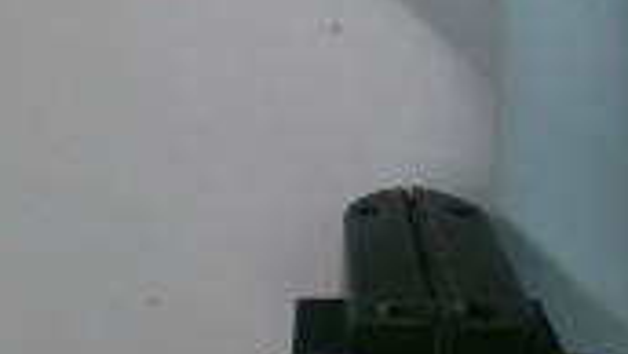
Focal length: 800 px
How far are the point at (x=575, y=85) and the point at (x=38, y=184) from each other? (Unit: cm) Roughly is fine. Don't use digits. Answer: Nine centimetres.
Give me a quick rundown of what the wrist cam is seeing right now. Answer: Mostly a plain pale grey surface with a couple of small dark specks on it. A pale blue area runs down the right side, and a dark two-part gripper comes in from the bottom, right of centre. I don't see any separate object to pick up.
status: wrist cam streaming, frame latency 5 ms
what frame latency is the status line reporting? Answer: 5 ms
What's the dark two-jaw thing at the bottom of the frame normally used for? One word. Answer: Gripping
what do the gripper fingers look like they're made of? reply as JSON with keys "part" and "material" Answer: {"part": "gripper fingers", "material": "looks like black plastic or dark-coated metal"}
